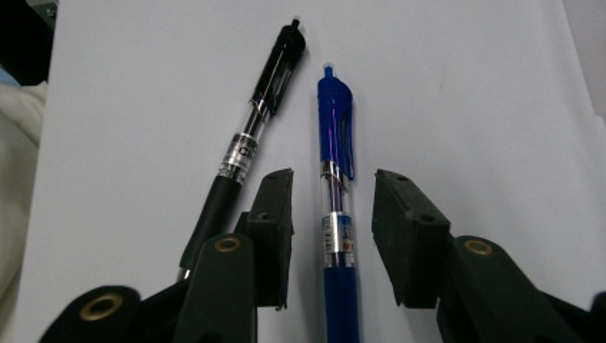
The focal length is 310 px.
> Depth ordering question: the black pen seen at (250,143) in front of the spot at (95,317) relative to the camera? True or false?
False
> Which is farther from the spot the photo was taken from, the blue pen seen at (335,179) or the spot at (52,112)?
The spot at (52,112)
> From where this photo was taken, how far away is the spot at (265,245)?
Approx. 7.2 cm
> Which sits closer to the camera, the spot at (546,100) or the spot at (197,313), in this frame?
The spot at (197,313)
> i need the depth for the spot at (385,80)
Approx. 15.5 cm
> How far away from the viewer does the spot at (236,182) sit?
Approx. 12.9 cm
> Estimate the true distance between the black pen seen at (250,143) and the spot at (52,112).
Approx. 11.0 cm
